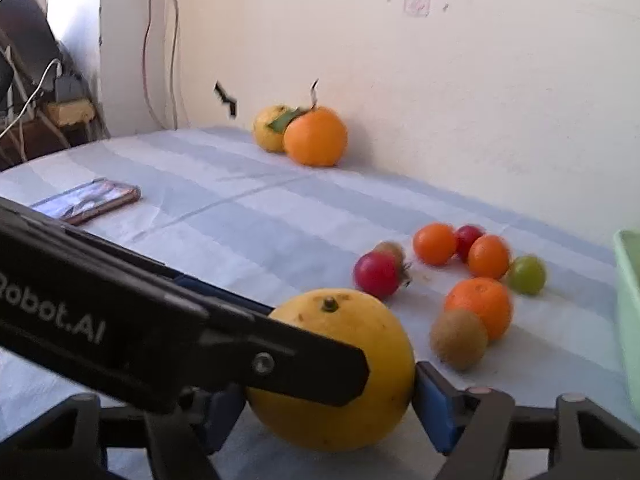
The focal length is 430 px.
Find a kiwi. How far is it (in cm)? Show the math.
Location: (459, 340)
Opposite edges: (443, 364), (474, 313)
Span in pixels = sqrt((474 - 443)^2 + (364 - 313)^2) = 60 px
Real span ≈ 2.8 cm
Depth = focal length * real span / span in pixels = 430 * 2.8 / 60 = 20.1 cm
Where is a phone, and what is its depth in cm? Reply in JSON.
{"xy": [86, 200], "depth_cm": 35.4}
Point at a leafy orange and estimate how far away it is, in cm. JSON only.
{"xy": [317, 136], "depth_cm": 49.6}
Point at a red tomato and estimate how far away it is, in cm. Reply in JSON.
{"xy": [377, 275], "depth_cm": 24.2}
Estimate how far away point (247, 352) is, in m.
0.091
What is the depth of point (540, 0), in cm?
34.2
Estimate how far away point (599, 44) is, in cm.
32.3
